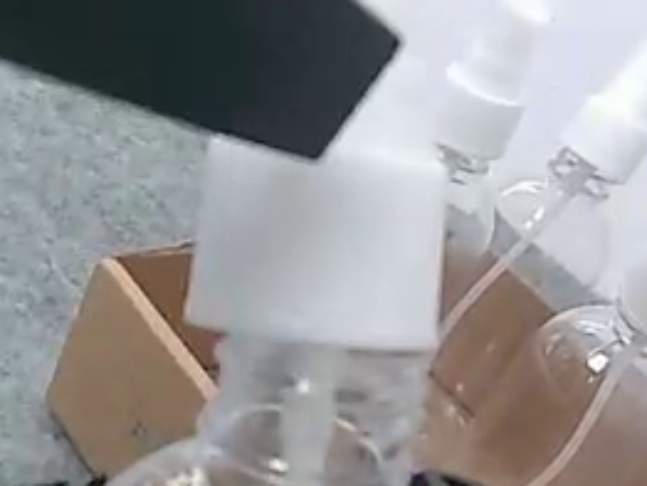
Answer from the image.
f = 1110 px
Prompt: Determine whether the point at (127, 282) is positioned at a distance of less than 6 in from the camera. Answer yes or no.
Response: no

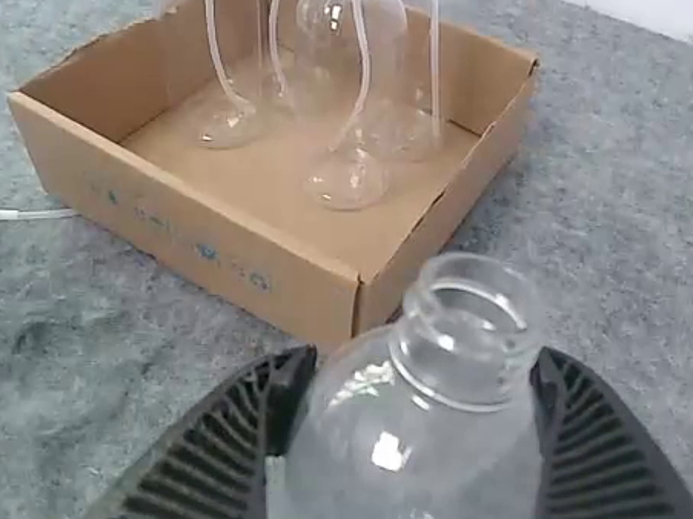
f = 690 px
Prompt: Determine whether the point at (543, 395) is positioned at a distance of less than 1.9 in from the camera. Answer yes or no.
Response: no

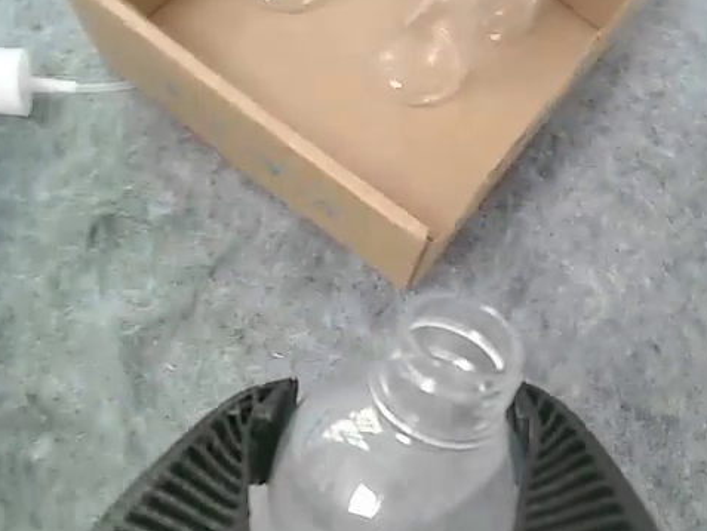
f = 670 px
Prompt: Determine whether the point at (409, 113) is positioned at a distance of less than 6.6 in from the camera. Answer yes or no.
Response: no

